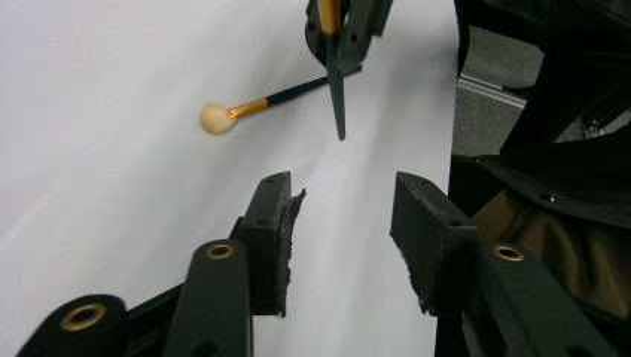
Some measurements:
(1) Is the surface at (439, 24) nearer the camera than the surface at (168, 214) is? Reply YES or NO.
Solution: NO
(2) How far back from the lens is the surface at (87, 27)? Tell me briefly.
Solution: Close to 29.6 cm.
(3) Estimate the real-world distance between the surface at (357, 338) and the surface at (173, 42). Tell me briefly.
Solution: 29.5 cm or so.
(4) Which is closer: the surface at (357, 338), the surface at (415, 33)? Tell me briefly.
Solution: Pretty sure it's the surface at (357, 338).
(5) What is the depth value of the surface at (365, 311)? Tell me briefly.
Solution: Depth: 19.5 cm.
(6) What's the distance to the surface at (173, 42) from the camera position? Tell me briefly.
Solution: Around 30.1 cm.
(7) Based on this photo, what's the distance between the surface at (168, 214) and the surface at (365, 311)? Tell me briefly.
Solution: Estimated: 14.0 cm.
